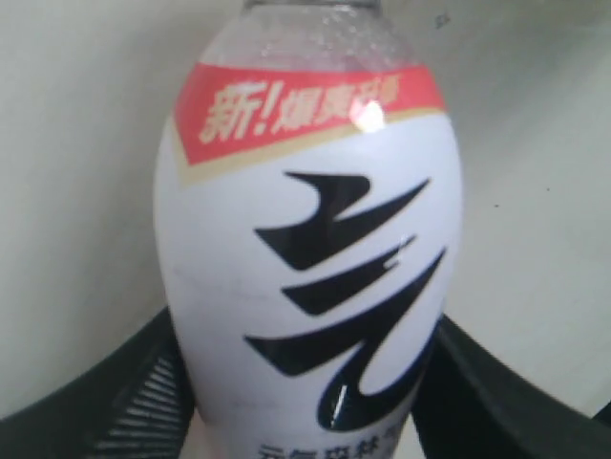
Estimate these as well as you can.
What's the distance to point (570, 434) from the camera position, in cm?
Looks like 6.6cm.
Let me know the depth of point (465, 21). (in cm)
Approximately 12.9cm.
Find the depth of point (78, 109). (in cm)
Point (78, 109) sits about 11.6cm away.
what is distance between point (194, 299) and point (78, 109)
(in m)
The distance is about 0.067m.
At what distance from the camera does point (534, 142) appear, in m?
About 0.150m from the camera.
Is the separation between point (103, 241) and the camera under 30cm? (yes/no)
Yes
